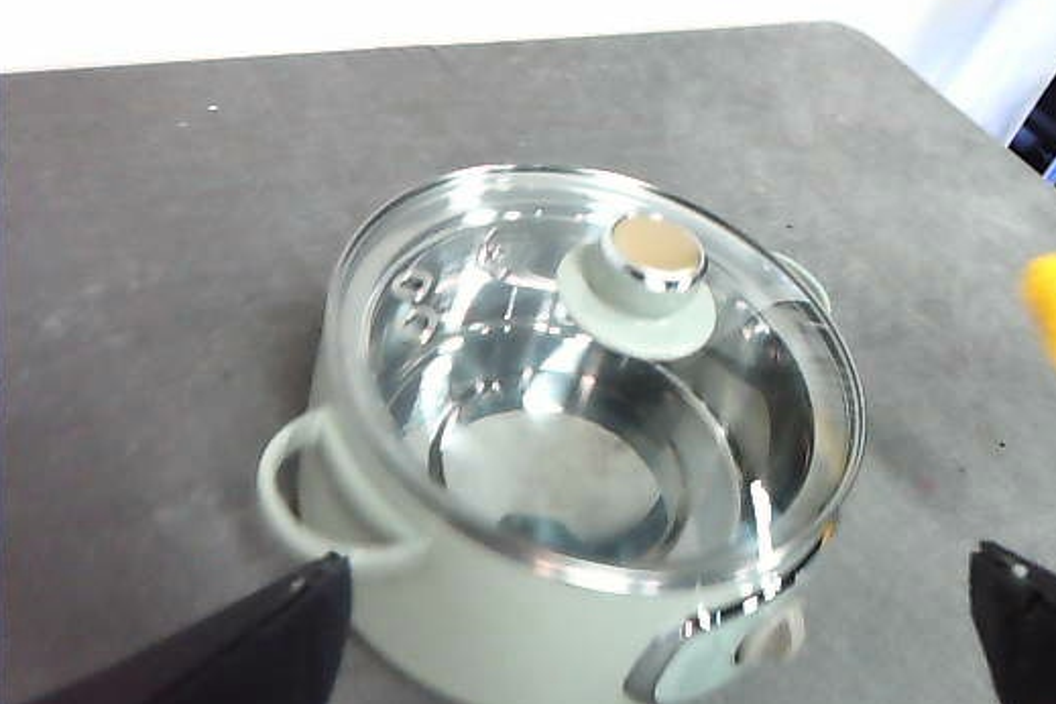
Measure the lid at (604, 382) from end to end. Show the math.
Physical span ≈ 23.3 cm
Endpoints: (349, 250), (837, 503)
Span in the image = √((837 − 349)² + (503 − 250)²) = 550 px
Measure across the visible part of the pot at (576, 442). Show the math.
Physical span ≈ 21.6 cm
Endpoints: (320, 350), (819, 548)
Span in the image = √((819 − 320)² + (548 − 350)²) = 537 px
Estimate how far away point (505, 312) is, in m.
0.474
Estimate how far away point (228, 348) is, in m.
0.515
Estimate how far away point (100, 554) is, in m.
0.418
